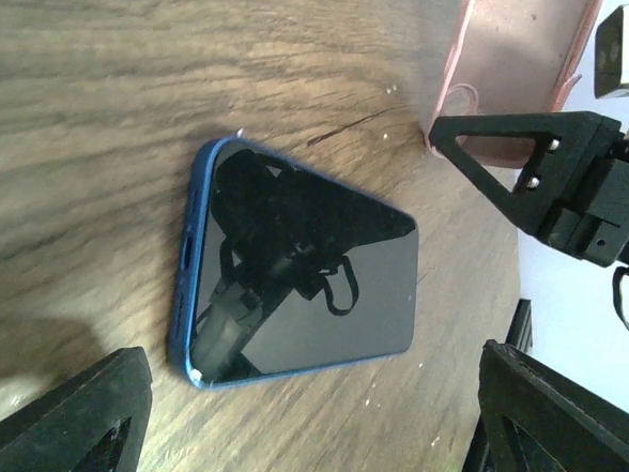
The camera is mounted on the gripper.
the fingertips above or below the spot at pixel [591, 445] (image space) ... above
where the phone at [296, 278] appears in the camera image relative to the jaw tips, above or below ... above
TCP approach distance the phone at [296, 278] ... 5.0 centimeters
